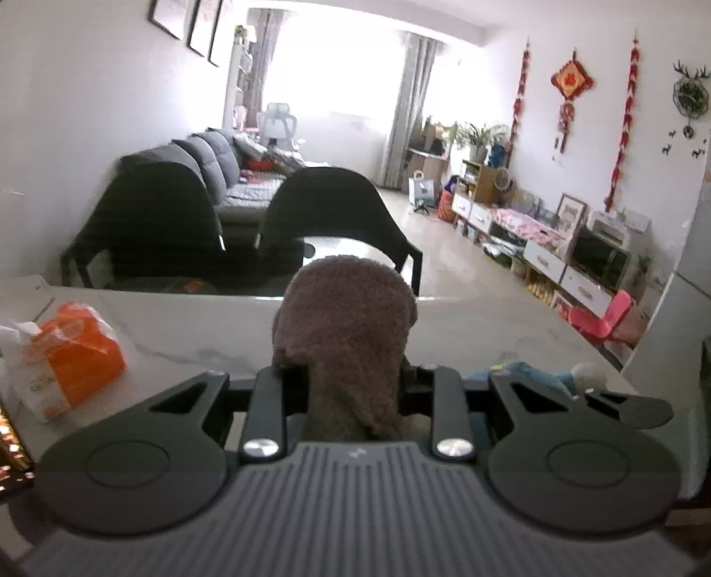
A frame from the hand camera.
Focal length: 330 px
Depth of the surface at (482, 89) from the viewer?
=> From the viewpoint of this photo, the surface at (482, 89) is 130.2 in away.
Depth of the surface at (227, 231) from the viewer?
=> From the viewpoint of this photo, the surface at (227, 231) is 40.3 in away.
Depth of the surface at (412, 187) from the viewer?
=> From the viewpoint of this photo, the surface at (412, 187) is 163.2 in away.
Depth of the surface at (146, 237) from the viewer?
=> From the viewpoint of this photo, the surface at (146, 237) is 34.4 in away.
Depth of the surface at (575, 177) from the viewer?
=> From the viewpoint of this photo, the surface at (575, 177) is 86.0 in away.
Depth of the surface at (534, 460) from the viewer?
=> From the viewpoint of this photo, the surface at (534, 460) is 2.1 in away.
